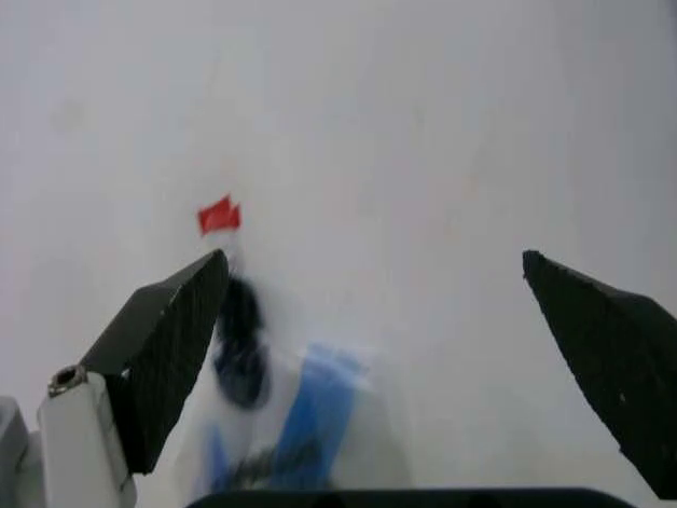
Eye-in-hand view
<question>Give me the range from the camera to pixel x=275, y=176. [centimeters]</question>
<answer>From the viewpoint of this photo, pixel x=275, y=176 is 42.8 centimetres away.</answer>
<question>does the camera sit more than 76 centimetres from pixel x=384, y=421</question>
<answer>no</answer>
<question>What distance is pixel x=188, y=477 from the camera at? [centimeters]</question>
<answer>The photo places pixel x=188, y=477 at a depth of 45.0 centimetres.</answer>
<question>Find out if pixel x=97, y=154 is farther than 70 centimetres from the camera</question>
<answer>no</answer>
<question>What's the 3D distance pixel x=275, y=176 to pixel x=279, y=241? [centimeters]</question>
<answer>Going straight from pixel x=275, y=176 to pixel x=279, y=241 covers 6.0 centimetres.</answer>
